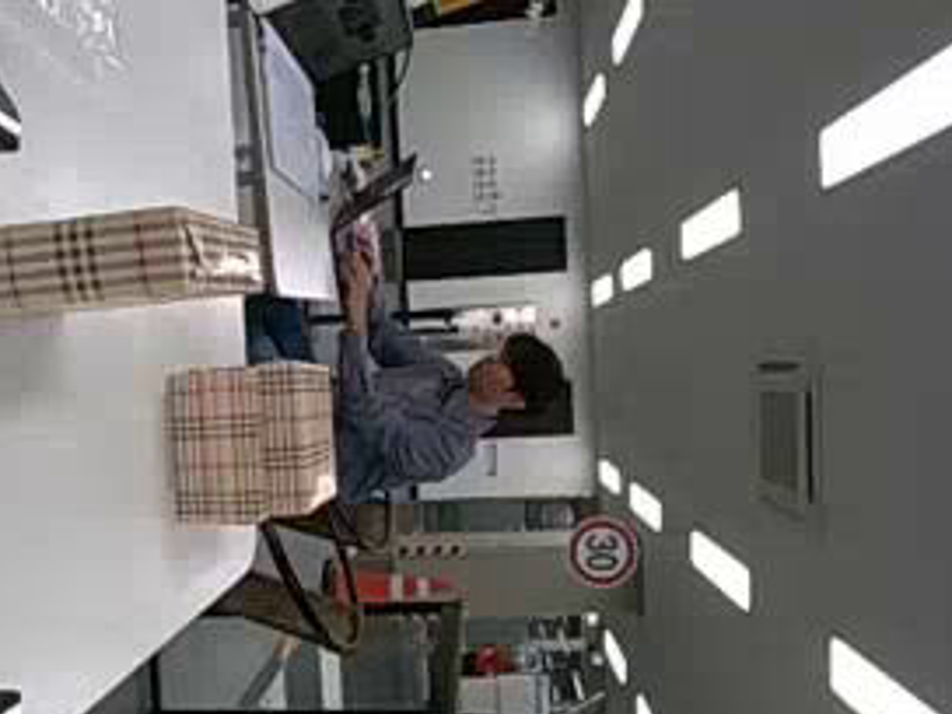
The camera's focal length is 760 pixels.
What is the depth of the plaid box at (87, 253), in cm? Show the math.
Physical span ≈ 3.1 cm
Opposite edges: (83, 217), (93, 304)
Span in the image = √((93 − 83)² + (304 − 217)²) = 88 px
Depth = focal length × physical span ÷ span in the image = 760 × 3.1 ÷ 88 = 26.8 cm
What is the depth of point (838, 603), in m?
3.52
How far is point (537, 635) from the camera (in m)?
8.23
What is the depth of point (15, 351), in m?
0.34
